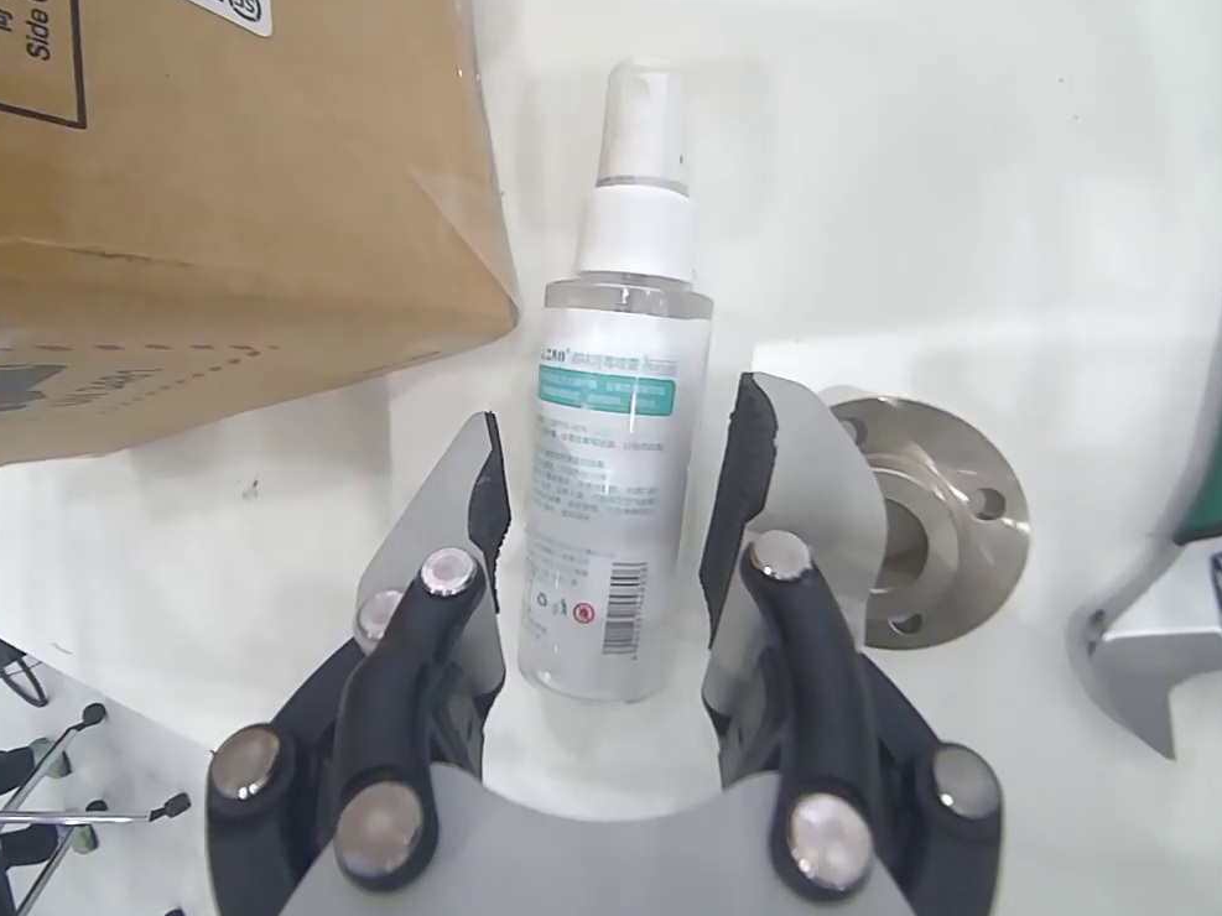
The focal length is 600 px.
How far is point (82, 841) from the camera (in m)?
1.863
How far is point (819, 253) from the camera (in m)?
0.135
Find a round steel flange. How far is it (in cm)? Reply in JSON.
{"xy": [942, 541], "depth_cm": 11.0}
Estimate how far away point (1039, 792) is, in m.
0.121
